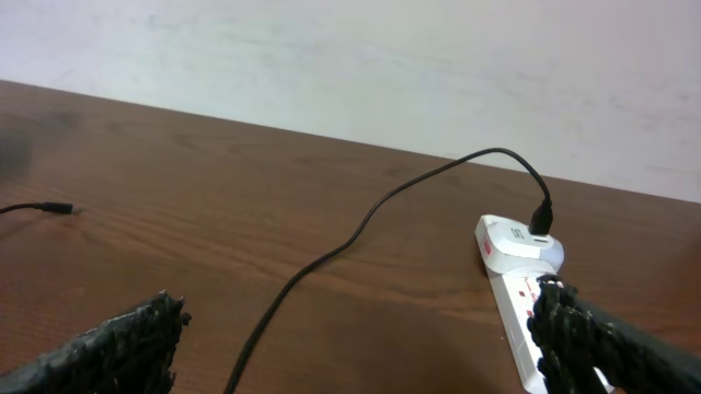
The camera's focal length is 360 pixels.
The left/right gap between the gripper fingers and the white plug at (521, 256) measures 154 mm right.
The remaining forward travel before the fingers are even with the white plug at (521, 256) is 193 mm.
